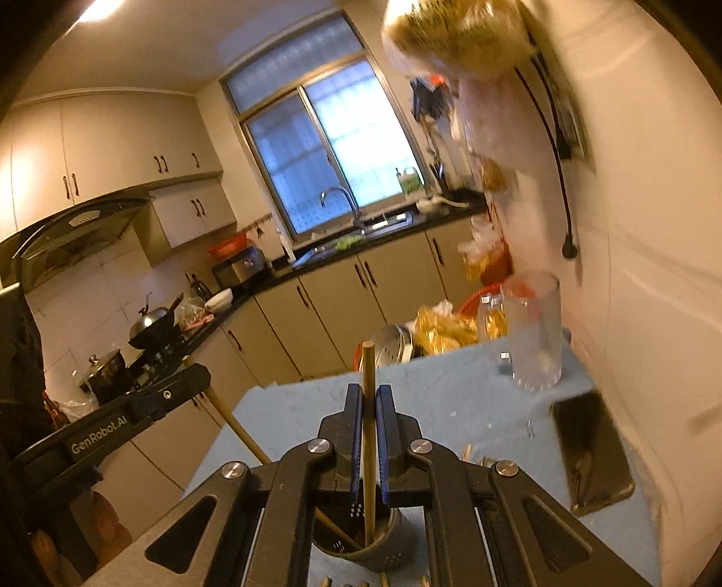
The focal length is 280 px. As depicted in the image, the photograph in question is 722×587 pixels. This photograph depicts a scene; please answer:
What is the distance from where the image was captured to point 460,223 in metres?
1.202

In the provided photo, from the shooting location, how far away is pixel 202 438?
3.282 feet

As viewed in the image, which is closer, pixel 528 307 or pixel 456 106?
pixel 528 307

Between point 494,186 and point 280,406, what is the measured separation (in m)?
0.903

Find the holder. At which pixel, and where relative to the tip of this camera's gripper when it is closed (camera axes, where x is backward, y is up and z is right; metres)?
(388,556), offset (-0.051, -0.174, 0.019)

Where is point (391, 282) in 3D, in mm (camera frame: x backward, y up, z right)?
(-1420, 187, 132)

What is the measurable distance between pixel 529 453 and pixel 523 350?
13.2 centimetres

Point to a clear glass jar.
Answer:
(535, 334)

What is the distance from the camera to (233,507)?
51 millimetres

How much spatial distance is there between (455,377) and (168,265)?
75.75 inches

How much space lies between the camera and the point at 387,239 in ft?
4.312

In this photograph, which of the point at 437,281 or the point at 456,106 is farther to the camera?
the point at 437,281

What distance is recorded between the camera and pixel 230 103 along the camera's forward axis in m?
1.493

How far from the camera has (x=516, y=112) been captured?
346 millimetres

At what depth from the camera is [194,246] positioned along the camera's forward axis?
1775mm

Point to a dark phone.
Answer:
(591, 456)

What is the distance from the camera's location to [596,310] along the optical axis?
40.8 centimetres

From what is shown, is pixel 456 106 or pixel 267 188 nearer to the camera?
pixel 456 106

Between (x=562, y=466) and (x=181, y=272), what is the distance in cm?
214.4

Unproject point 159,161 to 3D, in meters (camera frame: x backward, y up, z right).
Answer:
(-1.137, 0.961, -1.256)

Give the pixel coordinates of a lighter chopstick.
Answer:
(369, 434)
